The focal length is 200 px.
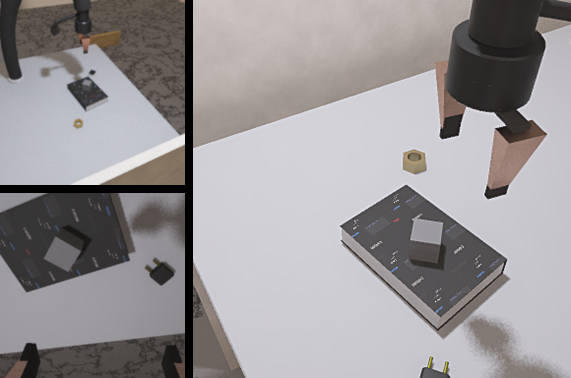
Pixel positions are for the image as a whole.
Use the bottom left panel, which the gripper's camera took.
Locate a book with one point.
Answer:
(42, 221)

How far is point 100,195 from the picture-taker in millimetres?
268

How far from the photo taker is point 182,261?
0.349 meters

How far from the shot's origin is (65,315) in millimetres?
440

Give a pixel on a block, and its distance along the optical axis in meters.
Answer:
(64, 250), 0.274 meters

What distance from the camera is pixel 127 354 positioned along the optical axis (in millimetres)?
1961

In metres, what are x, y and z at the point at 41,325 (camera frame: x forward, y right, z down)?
(0.462, -0.116, 0.092)

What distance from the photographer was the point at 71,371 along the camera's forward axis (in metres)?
2.169

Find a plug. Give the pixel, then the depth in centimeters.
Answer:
(160, 273), 34.8 centimeters

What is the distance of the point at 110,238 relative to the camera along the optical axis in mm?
301

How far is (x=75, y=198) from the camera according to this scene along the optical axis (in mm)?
272

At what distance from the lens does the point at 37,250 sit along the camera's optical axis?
0.321 metres
